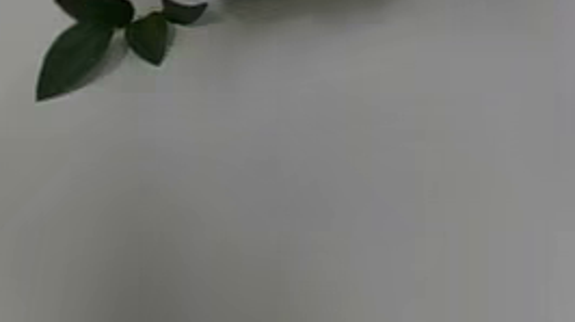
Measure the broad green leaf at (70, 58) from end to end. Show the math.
True size ≈ 7.2 cm
Opposite edges: (37, 93), (105, 24)
Size in the image = sqrt((105 - 37)^2 + (93 - 24)^2) = 97 px
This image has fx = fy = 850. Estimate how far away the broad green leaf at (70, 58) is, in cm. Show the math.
Depth = focal length * true size / size in the image = 850 * 7.2 / 97 = 63.1 cm
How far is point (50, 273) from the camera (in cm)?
49.5
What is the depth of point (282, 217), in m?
0.463
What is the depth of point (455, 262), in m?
0.408
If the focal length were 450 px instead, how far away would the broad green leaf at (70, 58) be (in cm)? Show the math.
Depth = focal length * true size / size in the image = 450 * 7.2 / 97 = 33.4 cm
